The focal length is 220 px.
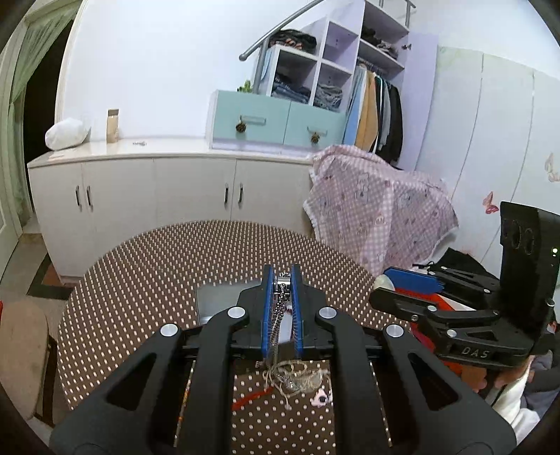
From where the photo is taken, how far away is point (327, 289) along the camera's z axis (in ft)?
1.217

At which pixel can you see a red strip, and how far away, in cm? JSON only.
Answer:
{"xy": [243, 400], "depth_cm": 18.1}

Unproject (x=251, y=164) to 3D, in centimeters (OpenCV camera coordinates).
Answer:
(-13.4, -28.9, 97.5)

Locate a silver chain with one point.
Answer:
(279, 316)

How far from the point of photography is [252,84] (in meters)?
1.034

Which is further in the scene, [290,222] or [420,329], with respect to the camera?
[290,222]

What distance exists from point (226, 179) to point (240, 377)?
87.7cm

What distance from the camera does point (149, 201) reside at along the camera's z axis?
2.818ft

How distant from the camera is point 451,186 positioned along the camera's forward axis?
1060 mm

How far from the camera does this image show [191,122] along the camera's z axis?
1.157m

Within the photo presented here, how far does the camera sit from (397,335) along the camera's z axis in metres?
0.062

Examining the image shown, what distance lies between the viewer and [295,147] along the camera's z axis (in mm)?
1124

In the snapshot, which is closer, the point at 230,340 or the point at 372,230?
the point at 230,340

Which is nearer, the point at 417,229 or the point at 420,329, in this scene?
the point at 420,329

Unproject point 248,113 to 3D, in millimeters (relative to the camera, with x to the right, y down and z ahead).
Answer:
(-151, -543, 930)

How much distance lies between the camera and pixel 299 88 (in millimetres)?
992

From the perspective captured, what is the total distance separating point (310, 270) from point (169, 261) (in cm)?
26.6

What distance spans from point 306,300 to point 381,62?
174.2 centimetres

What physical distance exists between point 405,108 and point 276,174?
3.510 ft
